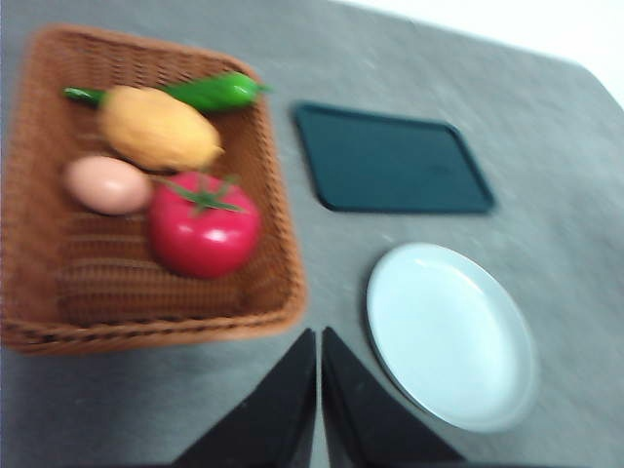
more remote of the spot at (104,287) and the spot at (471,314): the spot at (471,314)
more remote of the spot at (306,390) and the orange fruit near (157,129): the orange fruit near (157,129)
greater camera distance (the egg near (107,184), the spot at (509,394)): the spot at (509,394)
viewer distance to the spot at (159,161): 0.369 m
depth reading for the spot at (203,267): 0.320 m
